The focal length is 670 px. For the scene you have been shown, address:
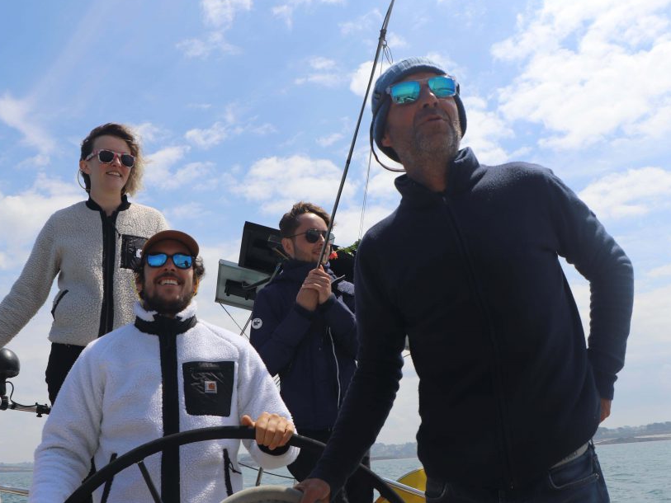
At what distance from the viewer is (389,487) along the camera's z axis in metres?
1.60

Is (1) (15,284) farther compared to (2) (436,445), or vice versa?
(1) (15,284)

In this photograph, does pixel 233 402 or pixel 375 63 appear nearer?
pixel 233 402

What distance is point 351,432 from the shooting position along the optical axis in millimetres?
1687

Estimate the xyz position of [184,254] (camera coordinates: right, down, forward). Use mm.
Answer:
(-489, 9, 2139)

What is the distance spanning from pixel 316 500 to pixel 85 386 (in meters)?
0.81

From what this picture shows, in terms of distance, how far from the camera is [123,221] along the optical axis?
2732mm

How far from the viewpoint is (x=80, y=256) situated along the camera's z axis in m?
2.59

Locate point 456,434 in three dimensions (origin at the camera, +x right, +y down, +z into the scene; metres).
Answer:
(0.27, 0.41, 1.50)

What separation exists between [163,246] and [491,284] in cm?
110

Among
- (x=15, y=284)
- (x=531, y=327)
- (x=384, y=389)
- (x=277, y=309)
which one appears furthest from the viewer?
(x=277, y=309)

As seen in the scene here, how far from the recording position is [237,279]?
723cm

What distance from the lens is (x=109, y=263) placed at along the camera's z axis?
2616 mm

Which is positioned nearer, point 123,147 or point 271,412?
point 271,412

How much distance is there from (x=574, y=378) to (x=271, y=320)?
1897mm

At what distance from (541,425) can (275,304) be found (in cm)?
195

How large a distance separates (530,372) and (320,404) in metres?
1.57

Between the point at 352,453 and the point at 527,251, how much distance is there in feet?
2.12

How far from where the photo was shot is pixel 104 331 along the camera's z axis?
2.50 meters

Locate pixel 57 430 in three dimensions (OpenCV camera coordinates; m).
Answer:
(-0.77, 0.49, 1.80)

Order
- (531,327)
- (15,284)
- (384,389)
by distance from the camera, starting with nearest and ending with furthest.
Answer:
(531,327) < (384,389) < (15,284)

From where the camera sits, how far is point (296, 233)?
3367 millimetres

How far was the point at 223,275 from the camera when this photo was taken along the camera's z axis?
728 cm
